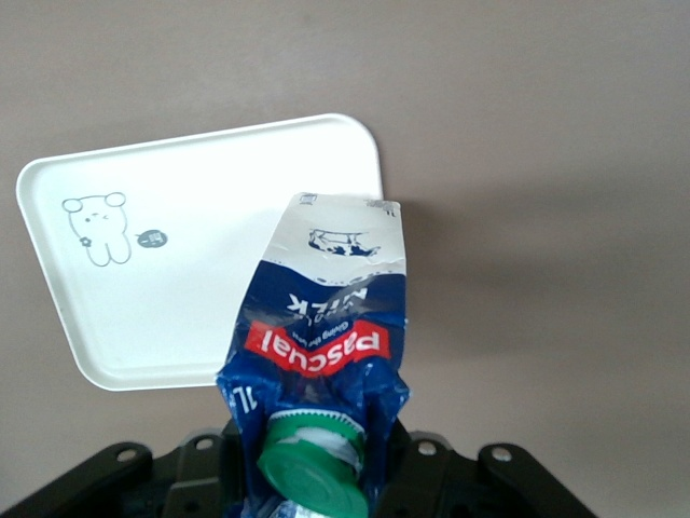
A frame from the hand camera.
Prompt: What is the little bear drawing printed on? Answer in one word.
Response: Tray

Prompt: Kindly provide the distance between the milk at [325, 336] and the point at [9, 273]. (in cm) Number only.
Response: 39

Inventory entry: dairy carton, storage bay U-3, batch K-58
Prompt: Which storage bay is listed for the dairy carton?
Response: Bay U-3

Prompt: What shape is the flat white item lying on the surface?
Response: It is a rectangle with rounded corners.

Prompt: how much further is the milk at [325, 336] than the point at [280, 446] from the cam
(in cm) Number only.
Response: 3

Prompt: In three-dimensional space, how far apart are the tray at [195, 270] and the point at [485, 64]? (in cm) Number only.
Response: 29

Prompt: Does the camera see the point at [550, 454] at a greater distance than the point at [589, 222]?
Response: yes

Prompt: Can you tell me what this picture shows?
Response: A black gripper holds a blue and white Pascual milk package with a green cap, seen upside down, above a plain surface with a white tray decorated with a bear drawing.

